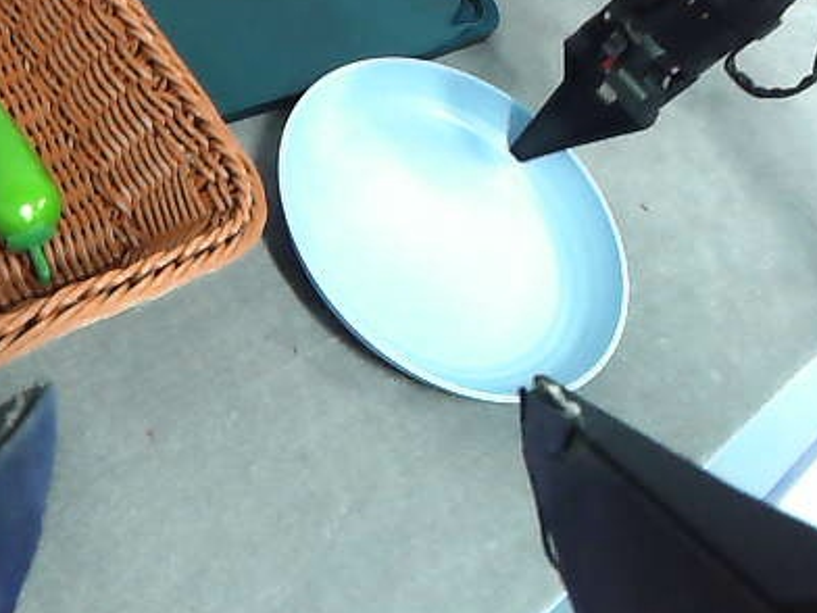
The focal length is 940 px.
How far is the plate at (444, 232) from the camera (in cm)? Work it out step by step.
Real size ~ 19.9 cm
Edge pixels: (304, 93), (596, 372)
Size in pixels = sqrt((596 - 304)**2 + (372 - 93)**2) = 404 px
Depth = focal length * real size / size in pixels = 940 * 19.9 / 404 = 46.3 cm
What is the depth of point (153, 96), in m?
0.396
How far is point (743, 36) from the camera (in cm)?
42.1
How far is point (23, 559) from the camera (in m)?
0.116
